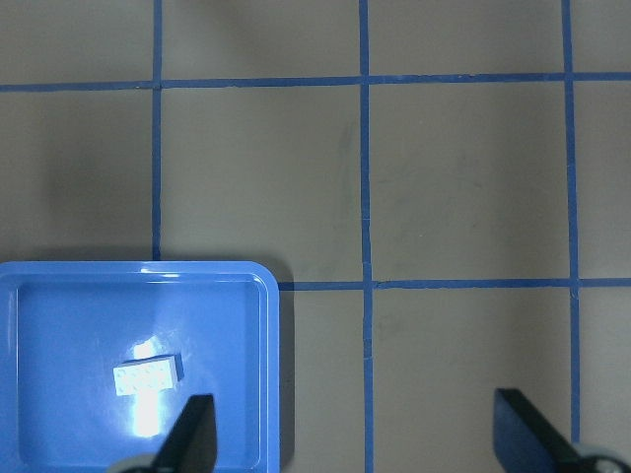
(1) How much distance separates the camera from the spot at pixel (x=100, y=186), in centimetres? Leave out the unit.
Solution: 53.6
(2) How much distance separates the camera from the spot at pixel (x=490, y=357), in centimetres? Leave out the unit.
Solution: 52.8
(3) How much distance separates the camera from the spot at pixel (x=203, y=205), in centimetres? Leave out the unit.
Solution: 53.5
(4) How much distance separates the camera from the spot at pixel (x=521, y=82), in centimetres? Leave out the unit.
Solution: 53.2
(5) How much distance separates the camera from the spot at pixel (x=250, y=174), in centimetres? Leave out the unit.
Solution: 53.5
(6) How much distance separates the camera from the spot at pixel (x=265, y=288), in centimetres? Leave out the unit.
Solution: 50.1
